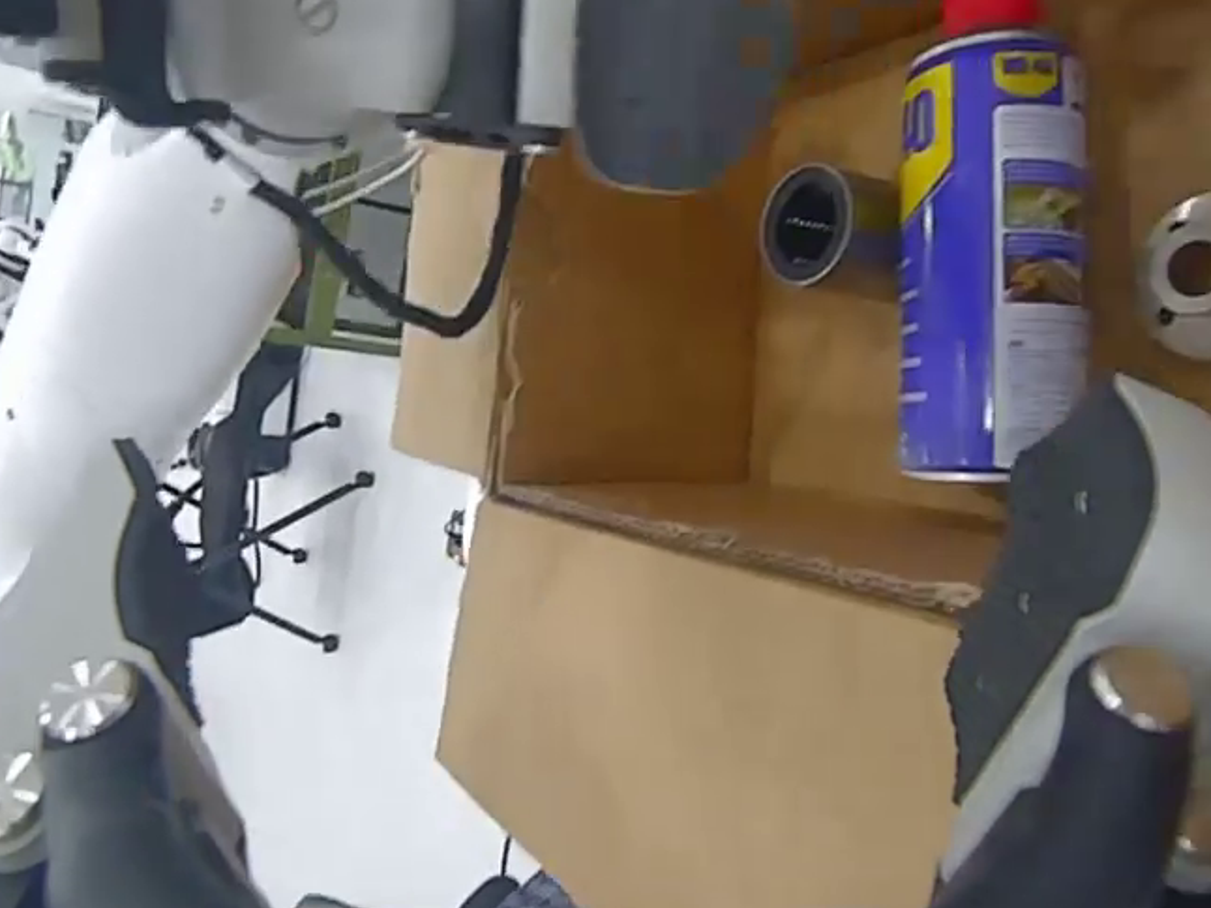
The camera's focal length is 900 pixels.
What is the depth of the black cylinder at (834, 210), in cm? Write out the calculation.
Physical size ≈ 4.8 cm
Opposite edges: (825, 286), (840, 167)
Size in pixels = sqrt((840 - 825)^2 + (286 - 167)^2) = 120 px
Depth = focal length * physical size / size in pixels = 900 * 4.8 / 120 = 36.0 cm
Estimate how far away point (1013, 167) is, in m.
0.307
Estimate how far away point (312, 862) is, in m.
2.790
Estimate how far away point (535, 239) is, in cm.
41.2
